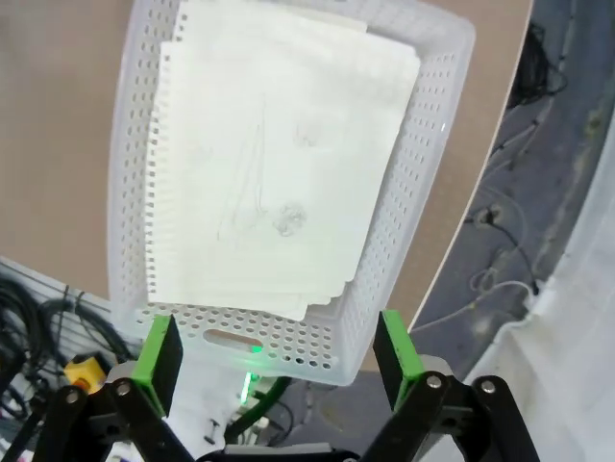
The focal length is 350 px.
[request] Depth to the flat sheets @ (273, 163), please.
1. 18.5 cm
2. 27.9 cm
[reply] 2. 27.9 cm
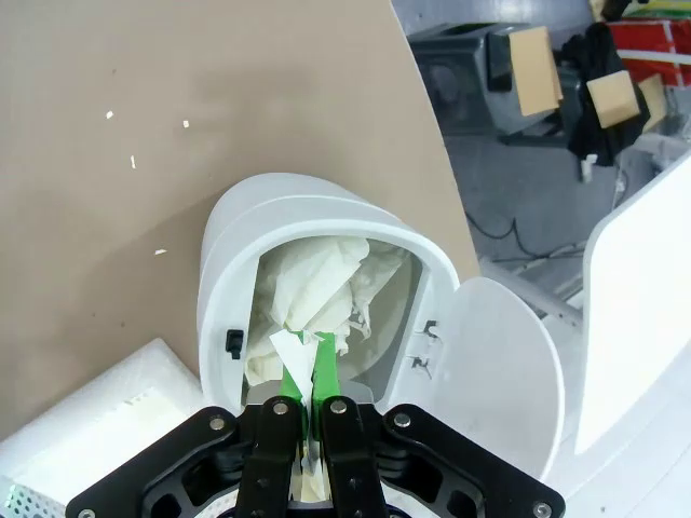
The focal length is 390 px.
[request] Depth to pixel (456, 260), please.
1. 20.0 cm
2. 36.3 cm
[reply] 2. 36.3 cm
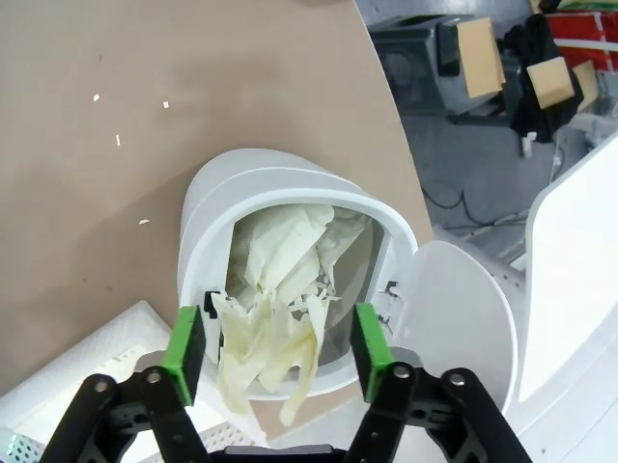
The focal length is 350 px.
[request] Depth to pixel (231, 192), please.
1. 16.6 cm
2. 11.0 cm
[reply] 1. 16.6 cm
